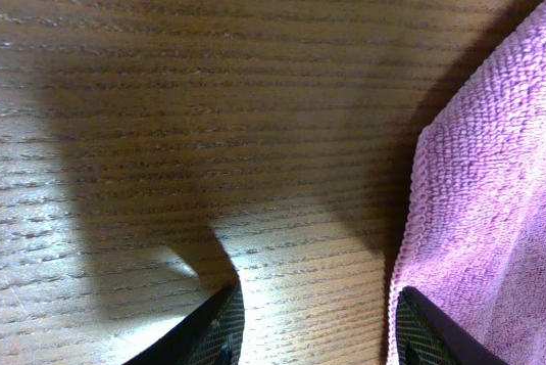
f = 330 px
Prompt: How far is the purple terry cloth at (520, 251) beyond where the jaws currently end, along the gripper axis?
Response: around 3.6 centimetres

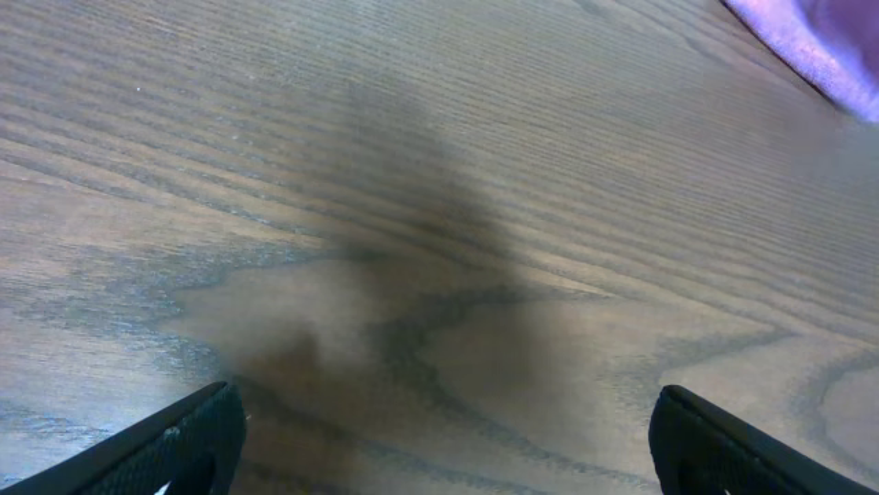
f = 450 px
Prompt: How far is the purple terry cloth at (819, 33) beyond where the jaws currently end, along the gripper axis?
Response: around 29.1 centimetres

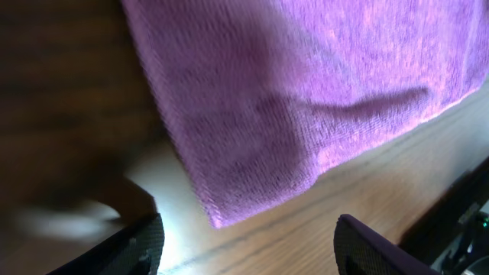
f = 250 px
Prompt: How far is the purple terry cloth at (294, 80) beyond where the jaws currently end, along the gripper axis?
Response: around 4.0 centimetres

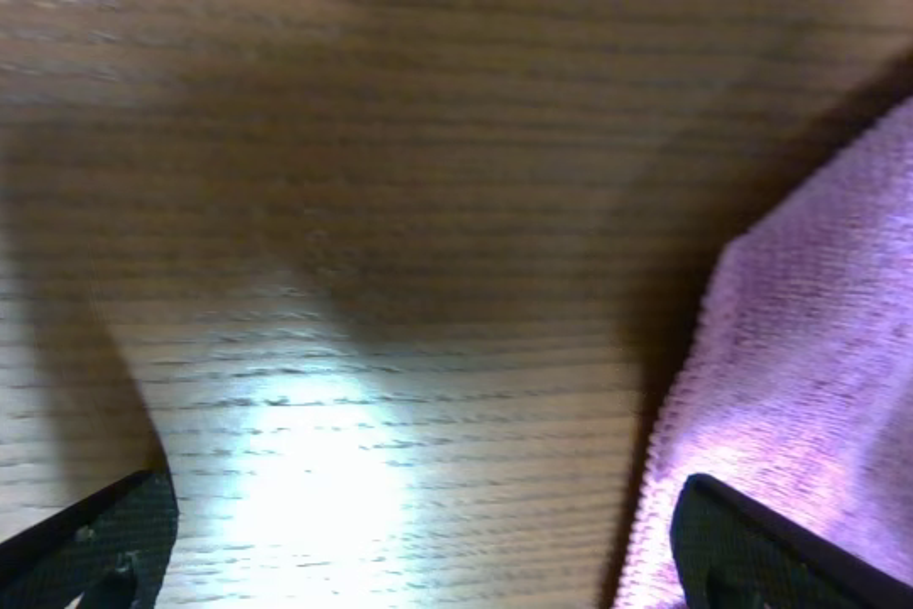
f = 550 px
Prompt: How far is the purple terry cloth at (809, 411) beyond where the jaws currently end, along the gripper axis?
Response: around 1.9 centimetres

